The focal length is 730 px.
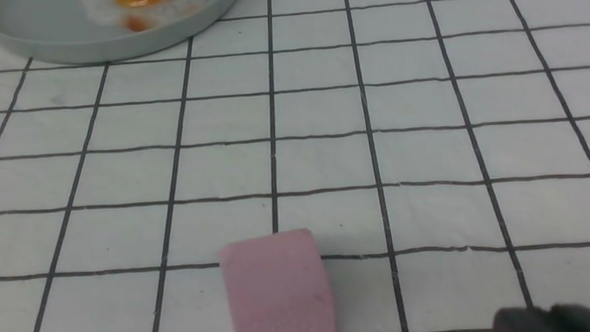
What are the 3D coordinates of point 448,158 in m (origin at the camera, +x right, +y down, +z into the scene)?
(0.071, -0.003, 0.345)

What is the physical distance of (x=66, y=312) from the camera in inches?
11.46

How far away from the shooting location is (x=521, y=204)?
1.053 ft

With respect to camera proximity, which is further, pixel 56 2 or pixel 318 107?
pixel 56 2

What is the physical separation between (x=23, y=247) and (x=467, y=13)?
0.925 feet

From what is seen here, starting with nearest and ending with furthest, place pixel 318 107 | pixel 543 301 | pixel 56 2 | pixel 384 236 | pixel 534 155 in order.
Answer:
pixel 543 301
pixel 384 236
pixel 534 155
pixel 318 107
pixel 56 2

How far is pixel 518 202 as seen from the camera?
0.32 metres

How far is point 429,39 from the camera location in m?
0.42

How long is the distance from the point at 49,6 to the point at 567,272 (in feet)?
1.17

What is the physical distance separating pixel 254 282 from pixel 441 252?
9.0 centimetres

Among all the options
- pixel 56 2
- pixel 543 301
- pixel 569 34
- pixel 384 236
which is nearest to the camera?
pixel 543 301

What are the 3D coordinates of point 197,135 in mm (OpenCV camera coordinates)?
(-50, -15, 370)

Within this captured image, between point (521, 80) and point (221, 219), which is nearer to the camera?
point (221, 219)

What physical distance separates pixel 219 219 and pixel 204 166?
38 mm

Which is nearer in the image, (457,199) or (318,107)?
(457,199)

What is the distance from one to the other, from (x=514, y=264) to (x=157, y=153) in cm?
17.5

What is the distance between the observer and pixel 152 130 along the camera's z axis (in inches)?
14.80

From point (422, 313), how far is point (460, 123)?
11.8cm

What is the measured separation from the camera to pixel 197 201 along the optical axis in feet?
1.10

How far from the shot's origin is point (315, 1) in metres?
0.46

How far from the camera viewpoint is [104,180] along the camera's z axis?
1.147 feet

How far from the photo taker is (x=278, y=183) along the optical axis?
340 mm

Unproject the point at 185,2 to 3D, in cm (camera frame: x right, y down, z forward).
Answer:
(-6.9, -10.4, 46.1)
